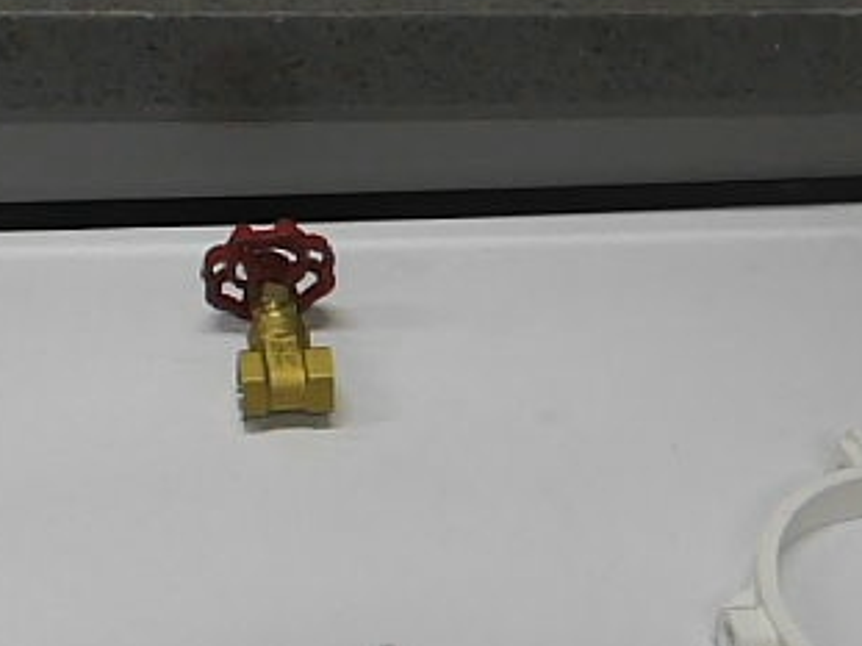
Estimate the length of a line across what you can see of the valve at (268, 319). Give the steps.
Physical size ~ 7.3 cm
Edges: (268, 228), (268, 414)
Size in pixels = 414 - 228 = 186 px
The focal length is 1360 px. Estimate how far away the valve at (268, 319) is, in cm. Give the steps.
Depth = focal length * physical size / size in pixels = 1360 * 7.3 / 186 = 53.4 cm
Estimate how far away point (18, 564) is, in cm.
44.3
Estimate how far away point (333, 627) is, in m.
0.431
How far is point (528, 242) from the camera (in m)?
0.596
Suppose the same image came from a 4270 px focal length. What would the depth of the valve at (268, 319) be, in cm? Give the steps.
Depth = focal length * physical size / size in pixels = 4270 * 7.3 / 186 = 167.6 cm
